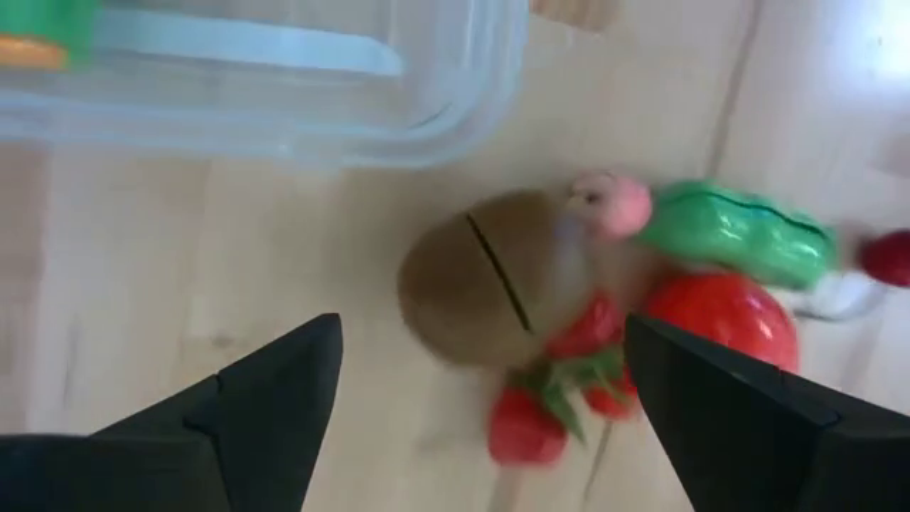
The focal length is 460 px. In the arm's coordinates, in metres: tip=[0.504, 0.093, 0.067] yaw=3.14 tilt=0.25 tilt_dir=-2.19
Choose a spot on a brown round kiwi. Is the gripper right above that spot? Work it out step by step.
Brown round kiwi: at (489, 285)
Where the gripper would land: (474, 301)
Offset right in the picture ≈ 0.004 m
Offset up in the picture ≈ 0.005 m
Picture right, in the arm's axes = (cos(yaw), sin(yaw)) = (cos(3.14), sin(3.14)) = (-1.000, 0.002)
Picture up, in the arm's axes = (-sin(yaw), cos(yaw)) = (-0.002, -1.000)
Move = offset right × picture right + offset up × picture up = 0.004 × (-1.000, 0.002) + 0.005 × (-0.002, -1.000) = (-0.004, -0.005) m
Target = tip + move = (0.504, 0.093) + (-0.004, -0.005) = (0.500, 0.088) m
Distance to move = √((-0.004)² + (-0.005)²) = 0.006 m
Lined up (within 0.02 m)? 0.006 < 0.02, so yes
